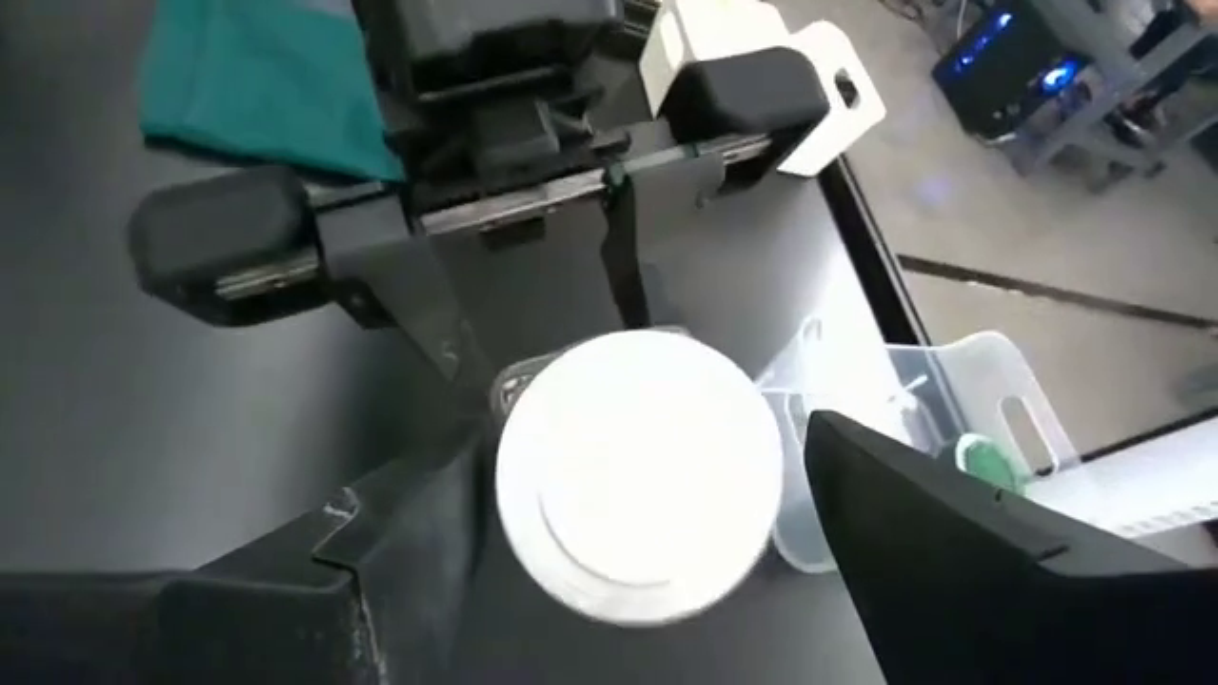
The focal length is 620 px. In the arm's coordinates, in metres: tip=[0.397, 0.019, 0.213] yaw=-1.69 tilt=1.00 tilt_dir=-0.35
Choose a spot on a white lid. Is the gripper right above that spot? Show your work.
White lid: at (638, 472)
Spot straight below the gripper: (666, 445)
Offset right in the image ≈ -0.012 m
Offset up in the image ≈ -0.012 m
Image right, in the arm's axes = (cos(yaw), sin(yaw)) = (cos(-1.69), sin(-1.69)) = (-0.119, -0.993)
Image up, in the arm's axes = (-sin(yaw), cos(yaw)) = (0.993, -0.119)
Move = offset right × image right + offset up × image up = -0.012 × (-0.119, -0.993) + (-0.012) × (0.993, -0.119) = (-0.010, 0.013) m
Goal = tip + move = (0.397, 0.019) + (-0.010, 0.013) = (0.387, 0.032) m
Distance to move = √((-0.010)² + 0.013²) = 0.016 m
Lined up (within 0.02 m)? 0.016 < 0.02, so yes
